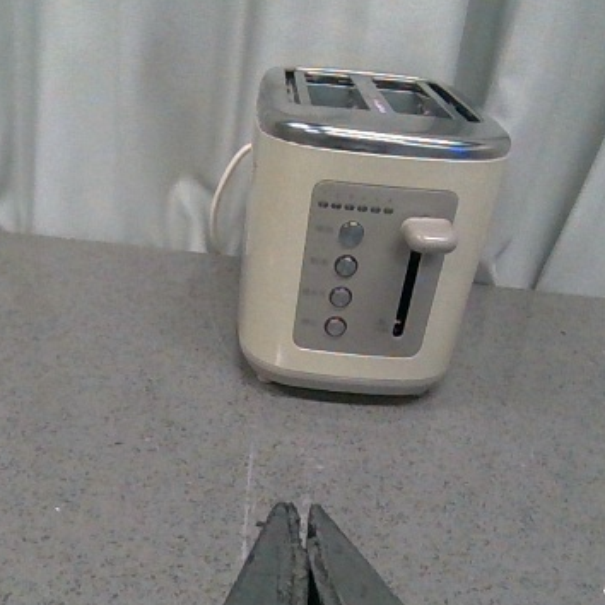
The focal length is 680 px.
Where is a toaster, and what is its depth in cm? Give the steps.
Location: (375, 168)
Endpoints: (247, 221), (482, 243)
Size in pixels = √((482 - 247)² + (243 - 221)²) = 236 px
True size ≈ 14.5 cm
Distance = focal length × true size / size in pixels = 680 × 14.5 / 236 = 41.8 cm
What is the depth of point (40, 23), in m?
0.61
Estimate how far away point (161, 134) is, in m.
0.66
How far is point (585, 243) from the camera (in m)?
0.64
